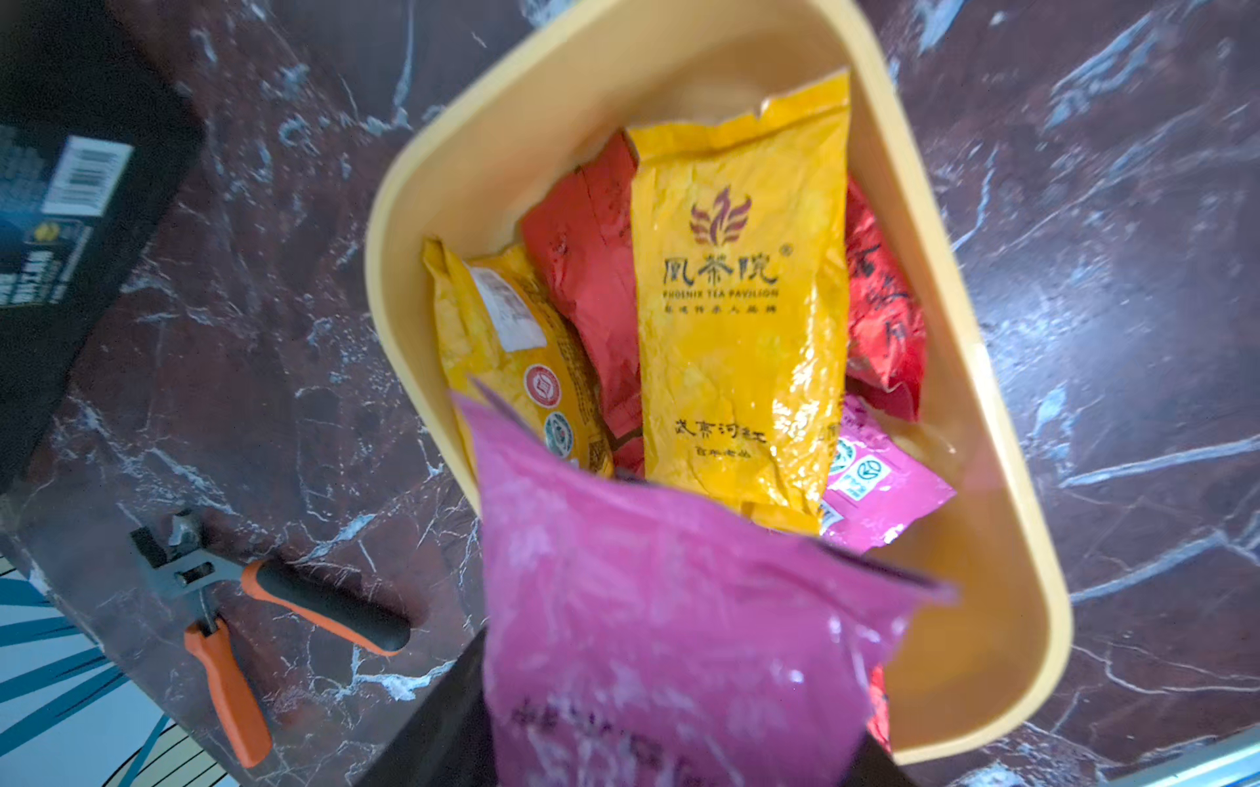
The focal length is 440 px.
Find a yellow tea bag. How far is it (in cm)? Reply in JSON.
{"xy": [737, 192], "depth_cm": 10.7}
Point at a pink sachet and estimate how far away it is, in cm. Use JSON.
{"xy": [881, 490], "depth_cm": 15.8}
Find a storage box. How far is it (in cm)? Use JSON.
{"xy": [632, 61], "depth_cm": 13.7}
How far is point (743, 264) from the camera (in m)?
0.11
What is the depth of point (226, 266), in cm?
23.6
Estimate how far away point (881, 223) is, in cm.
12.6
